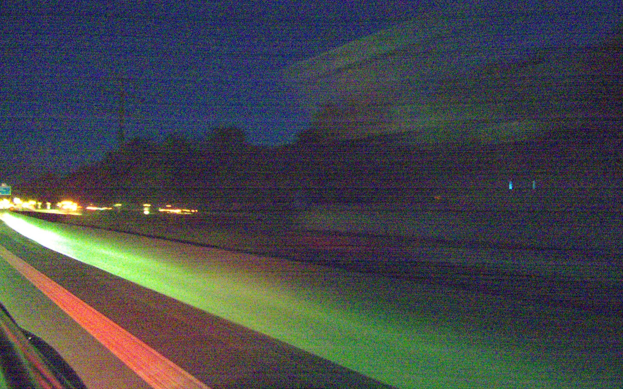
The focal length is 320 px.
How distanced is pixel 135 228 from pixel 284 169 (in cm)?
3040

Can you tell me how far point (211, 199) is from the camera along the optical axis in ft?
146

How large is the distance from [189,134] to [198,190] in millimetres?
14116

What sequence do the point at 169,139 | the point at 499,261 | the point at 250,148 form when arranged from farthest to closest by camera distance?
1. the point at 169,139
2. the point at 250,148
3. the point at 499,261

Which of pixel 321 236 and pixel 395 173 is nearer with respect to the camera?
pixel 321 236

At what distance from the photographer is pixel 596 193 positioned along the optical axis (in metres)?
17.6

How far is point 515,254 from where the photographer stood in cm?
268

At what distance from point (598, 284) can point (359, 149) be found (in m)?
33.9

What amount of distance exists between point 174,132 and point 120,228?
190ft

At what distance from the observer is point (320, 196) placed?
30271mm

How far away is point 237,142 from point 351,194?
2821 centimetres

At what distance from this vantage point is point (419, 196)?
25.0m

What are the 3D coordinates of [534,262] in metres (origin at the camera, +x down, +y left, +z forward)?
(0.53, -1.81, 2.57)

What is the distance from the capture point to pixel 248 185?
4314 centimetres

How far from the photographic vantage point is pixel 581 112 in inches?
873

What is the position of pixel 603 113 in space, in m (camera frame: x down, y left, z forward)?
(-5.12, -19.52, 21.33)

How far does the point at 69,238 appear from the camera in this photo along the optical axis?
9134mm

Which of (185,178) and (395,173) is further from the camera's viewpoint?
(185,178)

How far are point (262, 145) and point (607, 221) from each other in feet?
134

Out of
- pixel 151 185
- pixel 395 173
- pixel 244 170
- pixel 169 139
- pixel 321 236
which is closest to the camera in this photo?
pixel 321 236

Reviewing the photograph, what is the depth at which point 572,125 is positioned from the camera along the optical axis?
70.8ft

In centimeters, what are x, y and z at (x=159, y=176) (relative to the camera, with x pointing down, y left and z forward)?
(-268, 2365, 5211)

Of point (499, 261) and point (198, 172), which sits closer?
point (499, 261)
